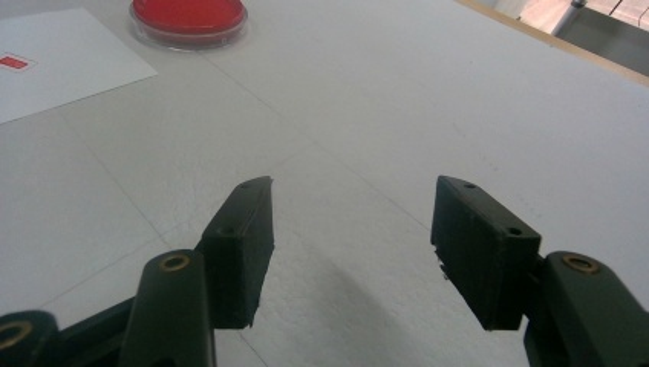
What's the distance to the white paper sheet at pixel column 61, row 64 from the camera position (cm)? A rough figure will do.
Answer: 19 cm.
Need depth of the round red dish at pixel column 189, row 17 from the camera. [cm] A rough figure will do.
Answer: 23 cm.
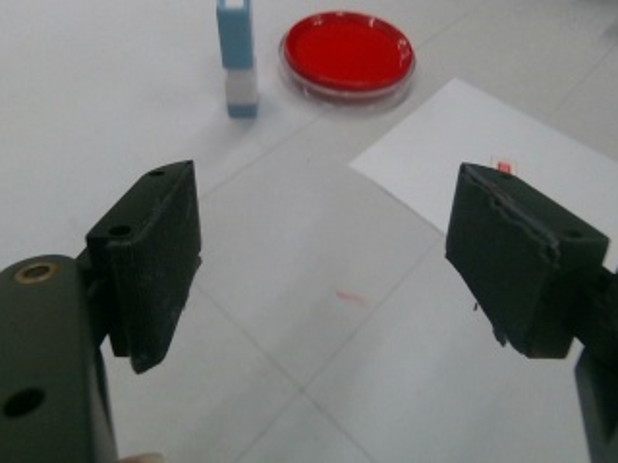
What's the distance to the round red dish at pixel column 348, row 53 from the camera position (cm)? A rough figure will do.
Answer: 24 cm.
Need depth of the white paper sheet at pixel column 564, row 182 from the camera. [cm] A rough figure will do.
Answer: 21 cm.
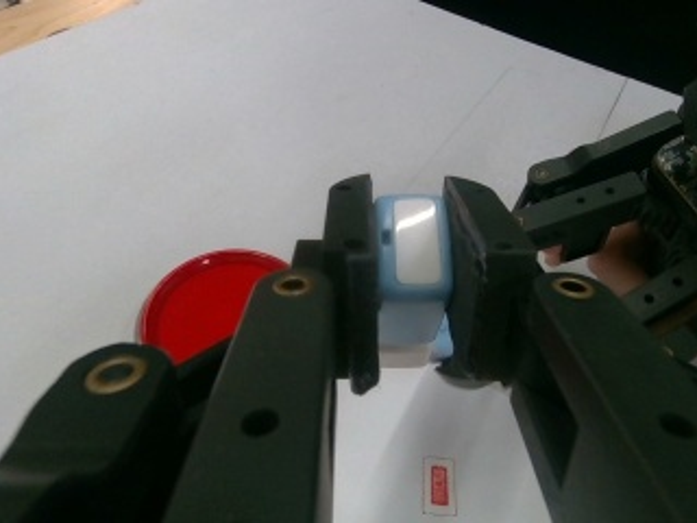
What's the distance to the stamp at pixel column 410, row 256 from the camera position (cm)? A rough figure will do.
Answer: 10 cm.
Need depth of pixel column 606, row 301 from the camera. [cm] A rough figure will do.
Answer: 7 cm.
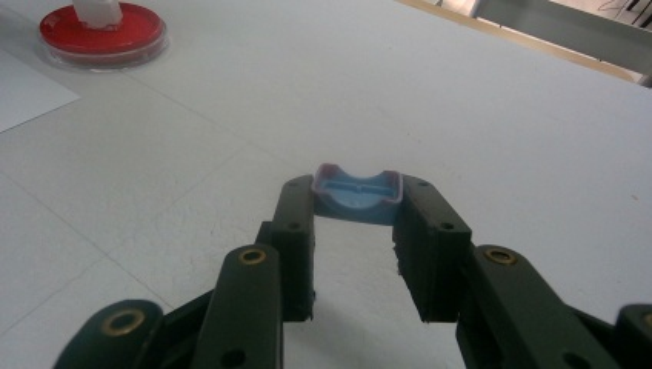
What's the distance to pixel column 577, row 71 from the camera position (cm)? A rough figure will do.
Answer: 33 cm.
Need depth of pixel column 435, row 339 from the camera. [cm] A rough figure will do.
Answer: 13 cm.
